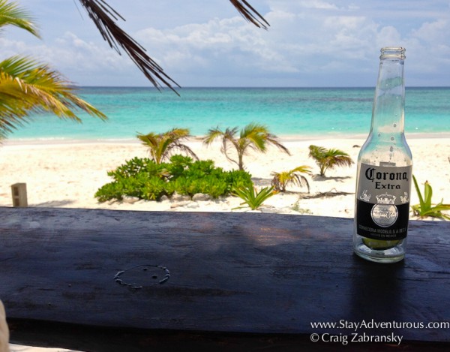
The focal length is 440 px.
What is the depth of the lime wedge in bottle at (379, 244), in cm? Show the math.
Edge pixels: (361, 240), (400, 242)
Physical span ≈ 8.0 cm
Span in the image = √((400 − 361)² + (242 − 240)²) = 39 px
Depth = focal length × physical span / span in the image = 440 × 8.0 / 39 = 90.3 cm
